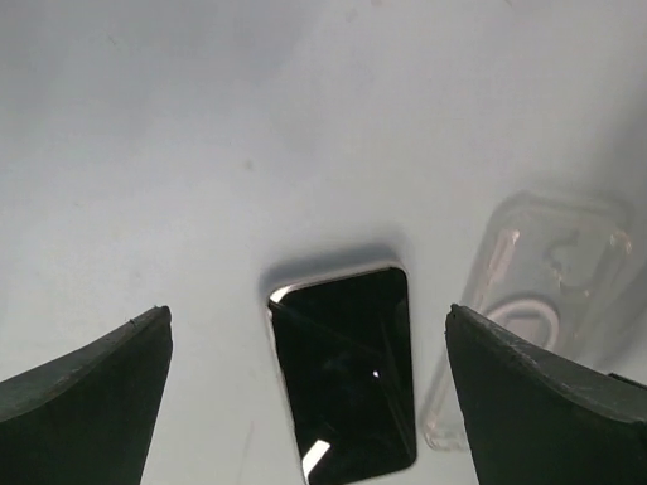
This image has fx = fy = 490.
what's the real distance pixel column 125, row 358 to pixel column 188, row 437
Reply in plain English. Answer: The direct distance between pixel column 125, row 358 and pixel column 188, row 437 works out to 6.4 in.
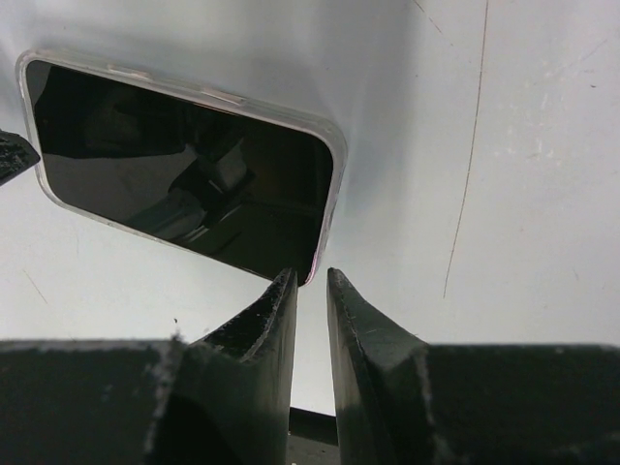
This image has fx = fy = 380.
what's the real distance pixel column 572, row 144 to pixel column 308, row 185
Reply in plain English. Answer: The direct distance between pixel column 572, row 144 and pixel column 308, row 185 works out to 3.7 in.
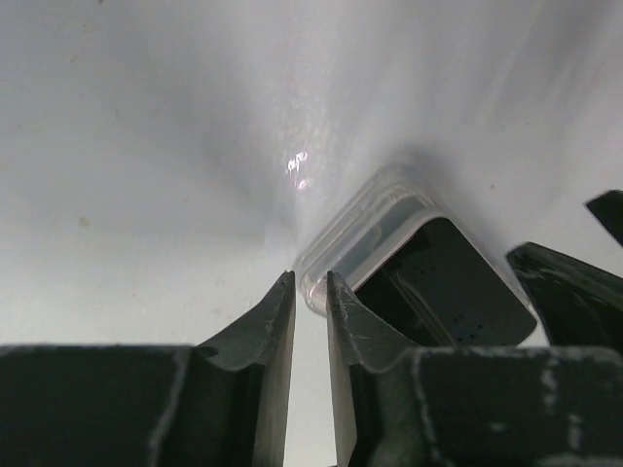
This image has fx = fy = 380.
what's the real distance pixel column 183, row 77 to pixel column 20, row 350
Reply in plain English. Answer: The direct distance between pixel column 183, row 77 and pixel column 20, row 350 works out to 4.0 in.
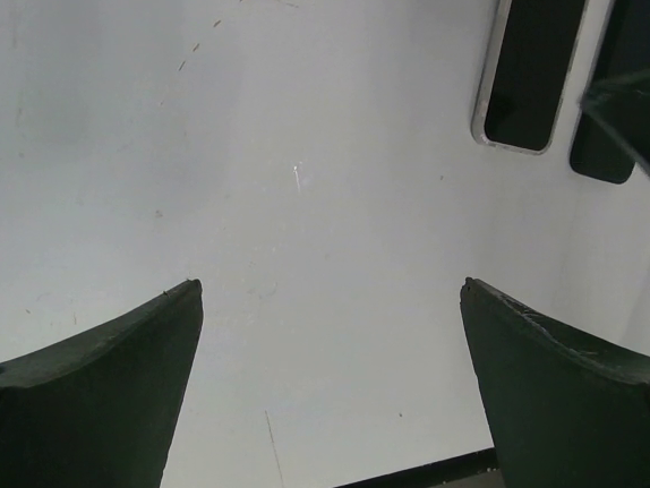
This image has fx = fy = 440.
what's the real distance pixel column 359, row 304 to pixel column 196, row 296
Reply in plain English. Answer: The direct distance between pixel column 359, row 304 and pixel column 196, row 296 works out to 6.4 in.
